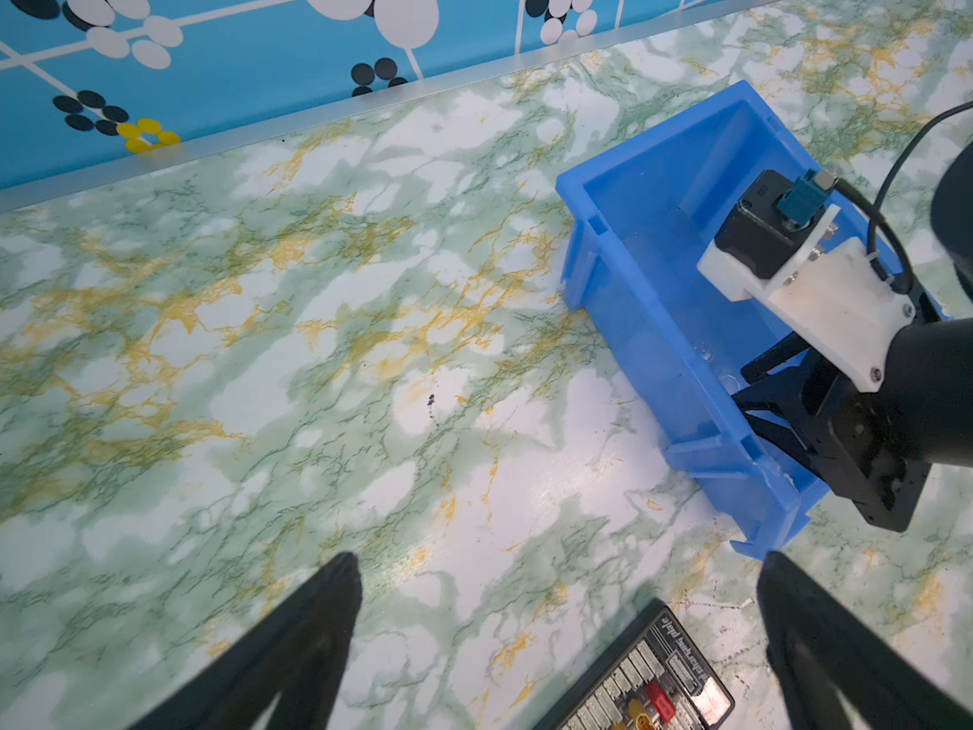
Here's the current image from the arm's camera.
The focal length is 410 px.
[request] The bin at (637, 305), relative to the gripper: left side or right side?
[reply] Right
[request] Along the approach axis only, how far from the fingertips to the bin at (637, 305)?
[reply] ~14.6 cm
